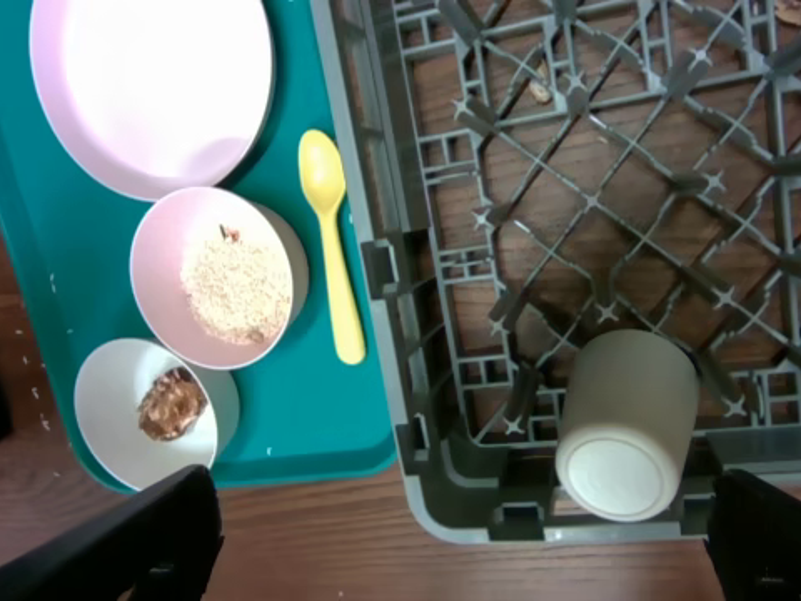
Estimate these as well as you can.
Tell me whether the teal tray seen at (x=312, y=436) is left or right of the end effector.
Left
how far sideways is the small white cup seen at (x=124, y=366) from the tool tip
Left: 10.1 inches
What lateral offset do the fingertips have to make up to be aligned with the pale pink plate seen at (x=154, y=67)?
Left: 8.6 inches
Where's the grey rack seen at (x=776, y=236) relative to the claw, left or right?
Right
Would moving the gripper 11 inches in its pointing direction leave it still before the grey rack? True or false?
False
How far in the gripper's pointing direction does the pale pink plate seen at (x=154, y=67) lie beyond the fingertips?
Around 13.2 inches
State the up/down offset of the pale pink plate seen at (x=154, y=67) from the gripper's pointing line in the end effector's frame.
Up: 2.4 inches
